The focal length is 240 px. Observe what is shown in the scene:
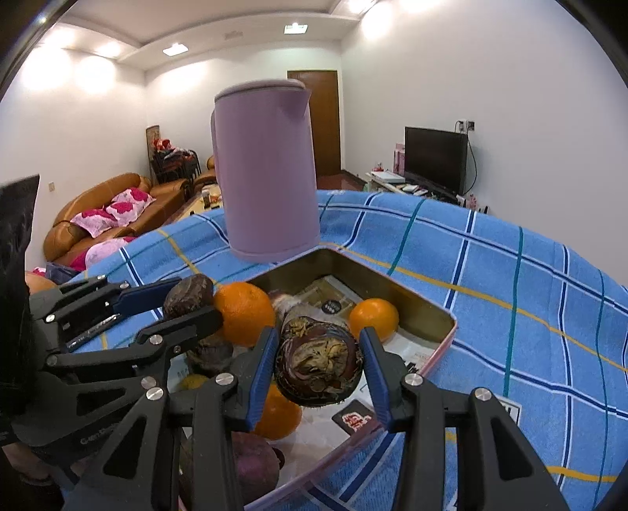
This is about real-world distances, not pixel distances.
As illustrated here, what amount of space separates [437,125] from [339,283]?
2.032 metres

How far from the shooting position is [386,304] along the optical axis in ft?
0.597

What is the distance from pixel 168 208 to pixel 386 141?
264.1 centimetres

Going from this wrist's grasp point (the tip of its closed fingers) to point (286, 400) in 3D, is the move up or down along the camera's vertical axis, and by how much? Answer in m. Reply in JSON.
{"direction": "down", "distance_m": 0.037}

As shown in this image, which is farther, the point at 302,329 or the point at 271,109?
the point at 271,109

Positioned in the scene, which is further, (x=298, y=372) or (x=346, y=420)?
(x=346, y=420)

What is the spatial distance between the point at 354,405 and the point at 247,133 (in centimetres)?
27.8

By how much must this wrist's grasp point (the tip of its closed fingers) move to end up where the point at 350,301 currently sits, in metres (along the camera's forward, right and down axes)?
(0.099, 0.031, -0.008)

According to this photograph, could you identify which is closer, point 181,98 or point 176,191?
point 176,191

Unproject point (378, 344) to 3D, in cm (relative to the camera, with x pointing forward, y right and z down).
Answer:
(10.0, 2.7, 3.2)

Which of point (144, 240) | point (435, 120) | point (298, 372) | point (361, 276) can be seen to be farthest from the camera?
point (435, 120)

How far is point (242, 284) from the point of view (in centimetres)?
16.1

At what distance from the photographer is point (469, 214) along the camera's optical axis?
0.279 meters

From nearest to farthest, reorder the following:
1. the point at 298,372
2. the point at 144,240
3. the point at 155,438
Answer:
the point at 155,438
the point at 298,372
the point at 144,240

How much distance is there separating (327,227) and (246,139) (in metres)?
0.189

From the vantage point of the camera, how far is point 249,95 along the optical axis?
20.2cm

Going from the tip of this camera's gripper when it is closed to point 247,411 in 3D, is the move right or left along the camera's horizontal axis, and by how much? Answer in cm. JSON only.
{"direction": "left", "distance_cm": 2.3}

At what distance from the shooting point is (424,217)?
0.296 m

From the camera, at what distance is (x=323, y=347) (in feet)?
0.332

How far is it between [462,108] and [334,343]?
194.8 cm

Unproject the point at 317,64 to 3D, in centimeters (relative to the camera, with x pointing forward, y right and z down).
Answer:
(303.7, -0.2, -356.9)

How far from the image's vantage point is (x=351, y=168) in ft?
12.103

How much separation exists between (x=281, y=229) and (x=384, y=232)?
13.7 cm

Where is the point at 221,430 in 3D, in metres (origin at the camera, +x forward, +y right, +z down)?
(0.053, -0.027, 0.044)

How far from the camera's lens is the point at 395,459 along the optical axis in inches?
4.30

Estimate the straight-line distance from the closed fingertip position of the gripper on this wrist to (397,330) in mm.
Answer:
95

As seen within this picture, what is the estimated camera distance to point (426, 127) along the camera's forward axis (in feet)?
5.589
